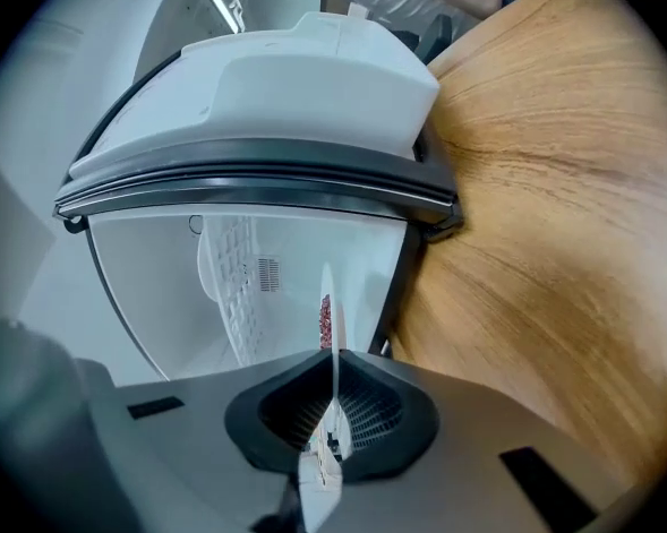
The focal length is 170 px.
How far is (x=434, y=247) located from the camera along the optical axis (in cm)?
18.2

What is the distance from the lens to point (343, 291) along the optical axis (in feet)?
1.264

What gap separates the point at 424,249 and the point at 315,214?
0.466 feet

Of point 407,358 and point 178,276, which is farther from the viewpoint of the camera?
point 178,276

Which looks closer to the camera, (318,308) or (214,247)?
(214,247)

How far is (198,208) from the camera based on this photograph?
0.135m

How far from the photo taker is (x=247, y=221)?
0.304 metres

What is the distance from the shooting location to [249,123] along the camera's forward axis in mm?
86

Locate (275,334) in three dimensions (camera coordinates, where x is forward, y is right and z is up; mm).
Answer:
(454, -164, -192)

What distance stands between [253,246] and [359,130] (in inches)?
12.96

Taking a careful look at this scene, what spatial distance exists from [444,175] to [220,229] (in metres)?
0.256

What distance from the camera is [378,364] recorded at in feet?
0.275

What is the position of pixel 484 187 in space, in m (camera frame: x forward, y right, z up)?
(0.112, 0.130, 0.070)

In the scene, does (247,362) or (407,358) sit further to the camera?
(247,362)

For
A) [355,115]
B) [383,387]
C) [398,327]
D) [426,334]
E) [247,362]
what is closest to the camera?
[383,387]

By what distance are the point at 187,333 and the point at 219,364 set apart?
116 mm

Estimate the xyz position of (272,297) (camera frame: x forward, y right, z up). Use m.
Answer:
(0.427, -0.159, -0.079)

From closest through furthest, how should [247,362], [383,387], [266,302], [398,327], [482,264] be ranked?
[383,387]
[482,264]
[398,327]
[247,362]
[266,302]

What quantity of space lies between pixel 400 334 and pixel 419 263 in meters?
0.112

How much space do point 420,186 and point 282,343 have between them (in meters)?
0.463

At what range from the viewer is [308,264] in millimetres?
396

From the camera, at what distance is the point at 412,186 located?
0.104 meters

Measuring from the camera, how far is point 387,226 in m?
0.163
